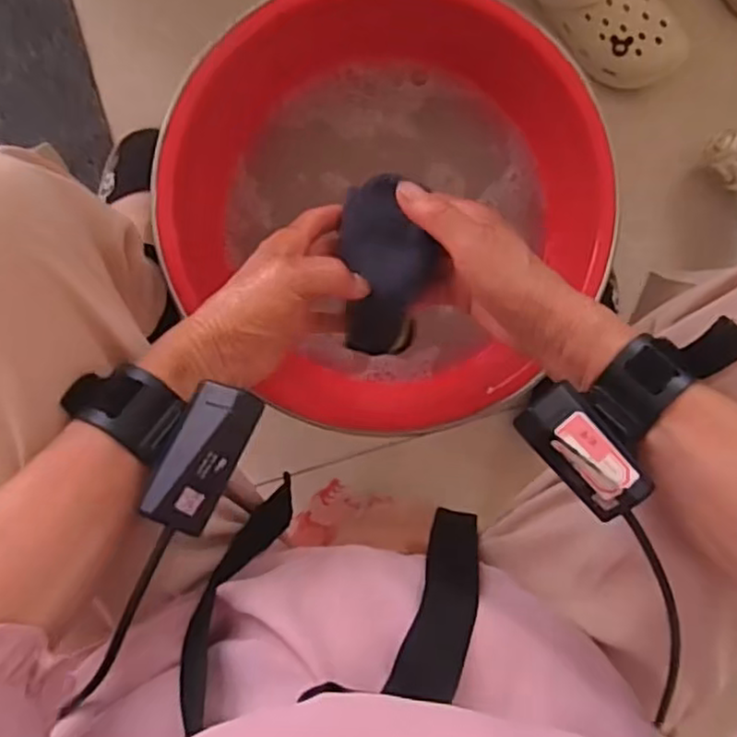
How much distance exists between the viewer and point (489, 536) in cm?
46.7

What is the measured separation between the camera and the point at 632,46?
0.724 metres

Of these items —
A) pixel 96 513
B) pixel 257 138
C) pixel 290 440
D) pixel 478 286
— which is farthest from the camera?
pixel 290 440

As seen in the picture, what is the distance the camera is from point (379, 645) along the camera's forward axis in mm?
325

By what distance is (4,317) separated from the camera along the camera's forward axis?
1.126ft

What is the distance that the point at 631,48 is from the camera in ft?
2.376

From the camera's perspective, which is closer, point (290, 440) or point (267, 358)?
point (267, 358)

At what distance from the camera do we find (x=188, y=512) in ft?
1.087

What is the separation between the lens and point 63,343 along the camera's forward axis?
1.187 ft

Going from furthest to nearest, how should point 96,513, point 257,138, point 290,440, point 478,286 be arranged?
point 290,440
point 257,138
point 478,286
point 96,513

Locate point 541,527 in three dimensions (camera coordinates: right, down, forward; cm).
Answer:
(11.1, 9.9, 43.3)

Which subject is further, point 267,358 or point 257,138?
point 257,138

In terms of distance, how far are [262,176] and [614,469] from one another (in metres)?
0.402

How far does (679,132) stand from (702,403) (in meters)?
0.577

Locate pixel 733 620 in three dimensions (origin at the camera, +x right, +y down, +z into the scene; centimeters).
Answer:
(21.0, 14.3, 38.7)

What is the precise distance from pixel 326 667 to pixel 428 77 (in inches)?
19.17

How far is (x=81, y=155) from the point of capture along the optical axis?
0.775m

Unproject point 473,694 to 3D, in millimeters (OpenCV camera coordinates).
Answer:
(49, 146, 317)

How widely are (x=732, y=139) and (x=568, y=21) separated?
22.7cm

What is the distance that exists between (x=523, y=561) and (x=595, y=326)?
166mm

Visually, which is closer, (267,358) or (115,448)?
(115,448)

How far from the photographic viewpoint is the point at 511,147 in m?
0.596

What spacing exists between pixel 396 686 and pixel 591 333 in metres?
0.194
